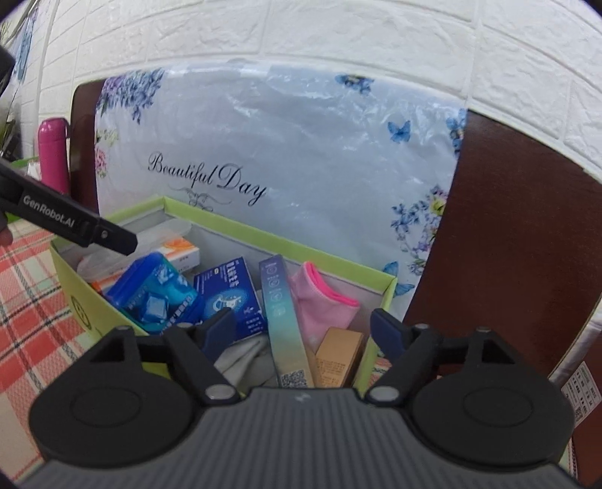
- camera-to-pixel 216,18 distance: 233 mm
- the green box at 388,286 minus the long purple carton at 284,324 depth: 47 mm
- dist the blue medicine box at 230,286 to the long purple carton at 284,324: 69 mm
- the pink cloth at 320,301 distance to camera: 238 mm
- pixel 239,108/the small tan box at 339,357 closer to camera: the small tan box at 339,357
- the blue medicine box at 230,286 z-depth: 229 mm
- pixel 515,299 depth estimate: 196 mm
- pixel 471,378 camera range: 55 mm
